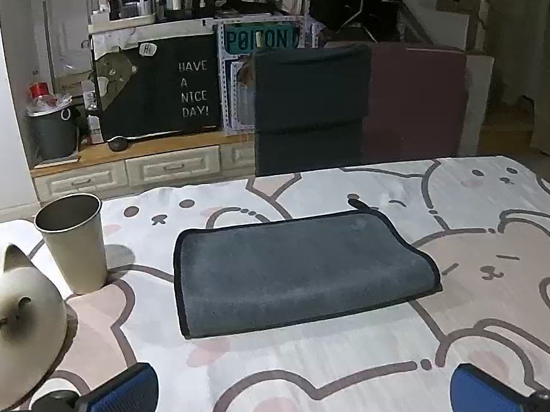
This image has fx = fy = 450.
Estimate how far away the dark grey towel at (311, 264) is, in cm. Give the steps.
Actual size ≈ 30.3 cm
Endpoints: (174, 290), (412, 245)
Size in the image = sqrt((412 - 174)^2 + (290 - 245)^2) = 242 px
Depth = focal length * actual size / size in the image = 450 * 30.3 / 242 = 56.3 cm
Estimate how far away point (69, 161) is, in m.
1.987
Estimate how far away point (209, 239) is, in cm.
58.2
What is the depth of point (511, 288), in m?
0.532
